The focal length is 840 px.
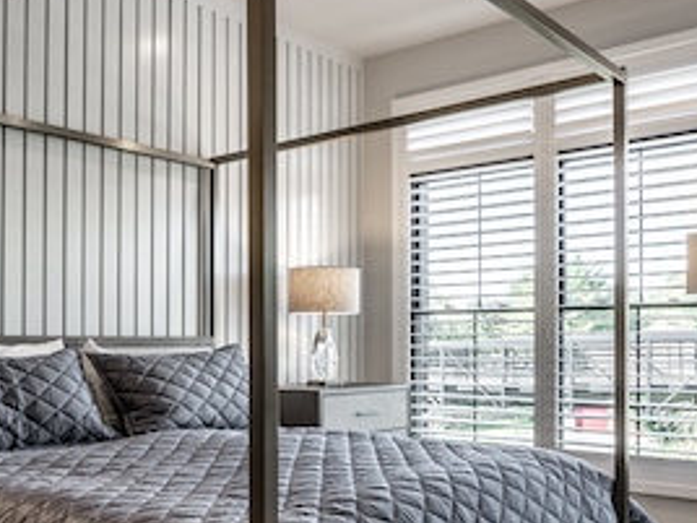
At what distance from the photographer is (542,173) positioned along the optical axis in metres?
4.60

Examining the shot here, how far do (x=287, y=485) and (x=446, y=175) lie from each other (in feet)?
10.3

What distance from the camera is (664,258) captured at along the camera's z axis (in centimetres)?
419

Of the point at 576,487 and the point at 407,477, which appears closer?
the point at 407,477

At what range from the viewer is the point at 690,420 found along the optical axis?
13.3ft

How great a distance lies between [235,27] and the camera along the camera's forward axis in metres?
4.46

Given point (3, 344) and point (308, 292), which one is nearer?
point (3, 344)

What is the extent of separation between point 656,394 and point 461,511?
2439 millimetres

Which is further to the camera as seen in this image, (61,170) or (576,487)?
(61,170)

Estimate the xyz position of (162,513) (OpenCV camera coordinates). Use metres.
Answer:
(-0.40, 0.54, 1.74)

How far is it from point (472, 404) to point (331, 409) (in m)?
1.04

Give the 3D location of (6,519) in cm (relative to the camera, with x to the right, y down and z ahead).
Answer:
(-82, 61, 188)

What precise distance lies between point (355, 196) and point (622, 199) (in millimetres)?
2487

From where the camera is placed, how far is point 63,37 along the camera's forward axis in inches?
141

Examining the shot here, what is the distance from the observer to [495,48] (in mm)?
4826

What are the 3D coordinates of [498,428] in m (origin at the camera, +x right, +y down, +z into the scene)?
(0.78, 0.90, 4.59)

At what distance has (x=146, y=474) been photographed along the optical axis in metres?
2.22

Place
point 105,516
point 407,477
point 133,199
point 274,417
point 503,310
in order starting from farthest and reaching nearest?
point 503,310 > point 133,199 > point 407,477 > point 105,516 > point 274,417

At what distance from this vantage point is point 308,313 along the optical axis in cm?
442

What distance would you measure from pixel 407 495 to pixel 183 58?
2.86 m

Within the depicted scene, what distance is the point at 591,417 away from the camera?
4338 mm

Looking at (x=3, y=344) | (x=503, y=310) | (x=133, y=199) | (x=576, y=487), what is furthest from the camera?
(x=503, y=310)

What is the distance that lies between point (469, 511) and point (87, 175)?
2341 mm
